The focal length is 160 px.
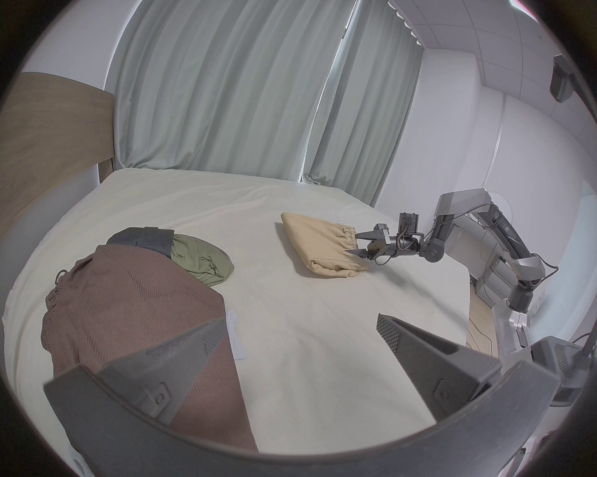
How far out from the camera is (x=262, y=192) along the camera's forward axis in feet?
2.705

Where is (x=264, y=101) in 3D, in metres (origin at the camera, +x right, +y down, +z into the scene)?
(-0.238, -0.956, 0.897)

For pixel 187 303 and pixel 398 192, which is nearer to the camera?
pixel 187 303

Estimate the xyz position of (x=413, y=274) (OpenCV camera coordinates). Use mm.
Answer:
(420, 129, 506)

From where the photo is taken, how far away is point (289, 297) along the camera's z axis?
0.993ft

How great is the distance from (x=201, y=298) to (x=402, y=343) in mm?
254

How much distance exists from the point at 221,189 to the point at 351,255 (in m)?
0.642

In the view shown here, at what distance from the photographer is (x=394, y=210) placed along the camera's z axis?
2007mm

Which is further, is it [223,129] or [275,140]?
[275,140]

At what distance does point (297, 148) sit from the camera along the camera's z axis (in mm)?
1240

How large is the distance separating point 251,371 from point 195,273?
185mm

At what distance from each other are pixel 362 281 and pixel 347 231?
0.177m

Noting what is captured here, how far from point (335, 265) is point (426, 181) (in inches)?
84.05

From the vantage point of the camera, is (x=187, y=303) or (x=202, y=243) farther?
(x=202, y=243)

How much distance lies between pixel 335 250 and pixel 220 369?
1.191 ft

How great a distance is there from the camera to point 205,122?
80.7cm

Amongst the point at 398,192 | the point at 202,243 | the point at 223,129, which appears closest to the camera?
the point at 202,243

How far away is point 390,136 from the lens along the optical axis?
5.371ft

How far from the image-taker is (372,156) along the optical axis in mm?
1703

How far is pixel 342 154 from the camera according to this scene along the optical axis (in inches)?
58.92

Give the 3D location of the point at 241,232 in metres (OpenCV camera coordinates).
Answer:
(-0.161, -0.020, 0.442)

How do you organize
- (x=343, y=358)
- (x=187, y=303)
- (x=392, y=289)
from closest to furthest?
(x=187, y=303), (x=343, y=358), (x=392, y=289)

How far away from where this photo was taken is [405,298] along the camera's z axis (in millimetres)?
381
